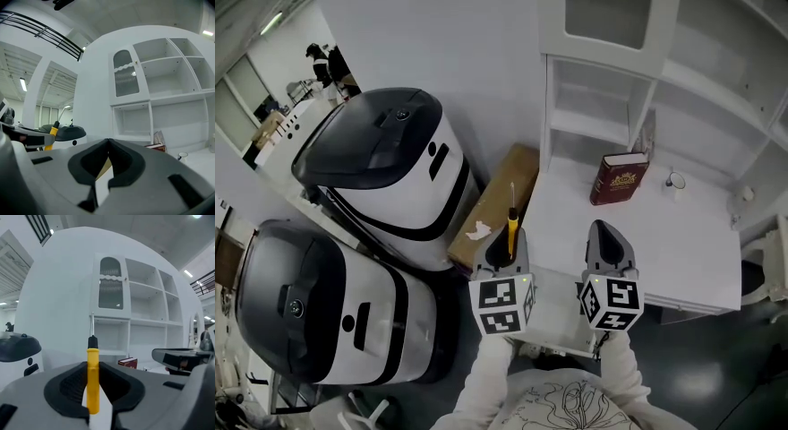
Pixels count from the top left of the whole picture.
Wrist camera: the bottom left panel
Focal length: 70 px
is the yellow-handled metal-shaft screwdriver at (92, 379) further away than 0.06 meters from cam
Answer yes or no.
yes
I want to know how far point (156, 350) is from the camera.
I'd say 16.8 centimeters.
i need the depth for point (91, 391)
Roughly 8.4 centimeters.
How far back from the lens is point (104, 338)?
Roughly 75.7 centimeters from the viewpoint.
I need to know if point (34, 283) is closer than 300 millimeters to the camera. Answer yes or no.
no
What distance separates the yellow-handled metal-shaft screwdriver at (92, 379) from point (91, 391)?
About 2.1 centimeters apart.
